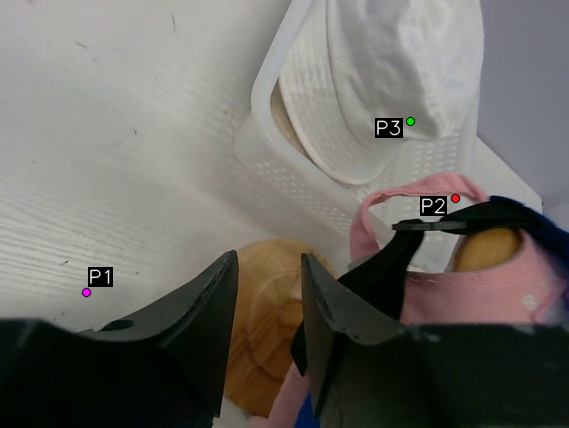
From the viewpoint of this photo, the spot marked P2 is 38.4 cm away.
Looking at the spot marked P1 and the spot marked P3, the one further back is the spot marked P3.
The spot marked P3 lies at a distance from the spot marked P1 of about 29.3 cm.
